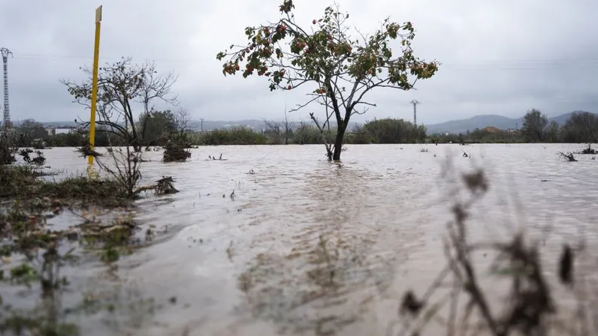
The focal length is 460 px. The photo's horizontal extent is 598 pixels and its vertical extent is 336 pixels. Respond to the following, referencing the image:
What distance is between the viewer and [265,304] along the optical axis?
8.34ft

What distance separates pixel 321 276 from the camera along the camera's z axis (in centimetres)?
300

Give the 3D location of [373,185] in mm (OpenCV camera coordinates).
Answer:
(1313, 311, 7992)

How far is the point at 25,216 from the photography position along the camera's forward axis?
505cm

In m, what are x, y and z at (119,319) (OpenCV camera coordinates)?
(-0.91, 0.77, 2.38)

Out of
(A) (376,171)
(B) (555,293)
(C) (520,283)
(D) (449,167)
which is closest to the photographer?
(C) (520,283)

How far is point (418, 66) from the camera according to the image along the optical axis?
12.9 metres

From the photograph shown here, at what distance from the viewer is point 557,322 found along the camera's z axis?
131 cm

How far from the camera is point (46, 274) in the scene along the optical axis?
3.12m

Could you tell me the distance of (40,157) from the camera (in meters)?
15.5

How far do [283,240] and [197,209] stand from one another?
204 centimetres

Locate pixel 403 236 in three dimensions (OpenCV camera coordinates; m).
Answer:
(0.94, 0.61, 4.04)

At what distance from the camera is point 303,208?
224 inches

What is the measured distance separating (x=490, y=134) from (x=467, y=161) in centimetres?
3214

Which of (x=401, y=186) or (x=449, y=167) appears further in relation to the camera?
(x=401, y=186)

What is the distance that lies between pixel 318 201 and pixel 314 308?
12.5 feet

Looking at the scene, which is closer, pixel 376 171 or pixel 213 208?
pixel 213 208

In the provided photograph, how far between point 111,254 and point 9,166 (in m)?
10.9

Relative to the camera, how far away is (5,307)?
2.55 meters

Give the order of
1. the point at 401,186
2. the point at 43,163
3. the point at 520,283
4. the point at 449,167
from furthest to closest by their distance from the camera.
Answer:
the point at 43,163 → the point at 401,186 → the point at 449,167 → the point at 520,283

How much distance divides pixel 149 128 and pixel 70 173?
20.4m

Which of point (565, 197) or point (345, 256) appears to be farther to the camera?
point (565, 197)
